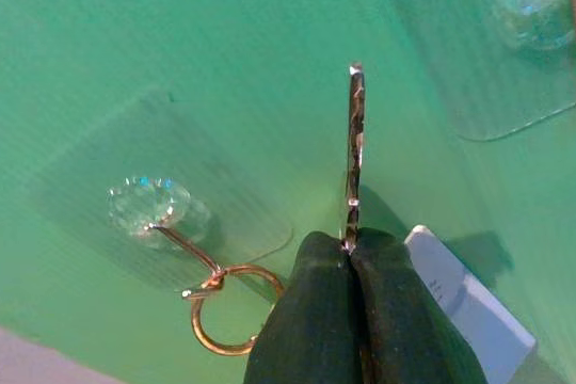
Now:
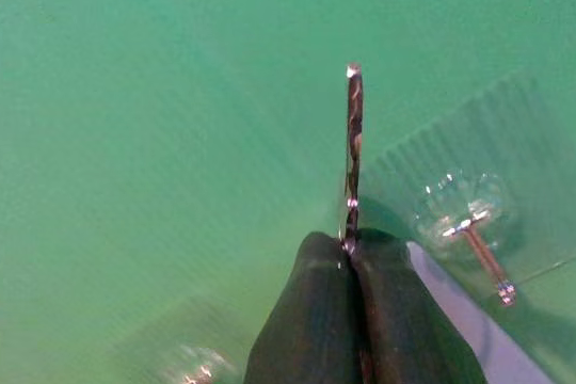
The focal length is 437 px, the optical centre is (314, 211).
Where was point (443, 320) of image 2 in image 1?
on the gripper
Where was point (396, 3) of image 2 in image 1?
out of view
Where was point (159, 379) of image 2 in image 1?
[107, 223]
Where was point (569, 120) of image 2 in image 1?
out of view
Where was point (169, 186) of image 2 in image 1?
out of view
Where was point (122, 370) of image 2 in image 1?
[55, 211]
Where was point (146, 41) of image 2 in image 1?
out of view
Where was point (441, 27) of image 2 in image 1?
out of view
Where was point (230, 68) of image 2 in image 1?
out of view
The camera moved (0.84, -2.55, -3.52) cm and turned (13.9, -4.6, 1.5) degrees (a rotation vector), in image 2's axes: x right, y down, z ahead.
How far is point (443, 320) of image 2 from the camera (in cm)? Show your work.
In image 1: it moves with the camera, so can't triangulate
Depth: about 6.8 cm
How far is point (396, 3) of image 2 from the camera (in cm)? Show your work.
In image 1: out of view, so can't triangulate
Depth: about 8.2 cm
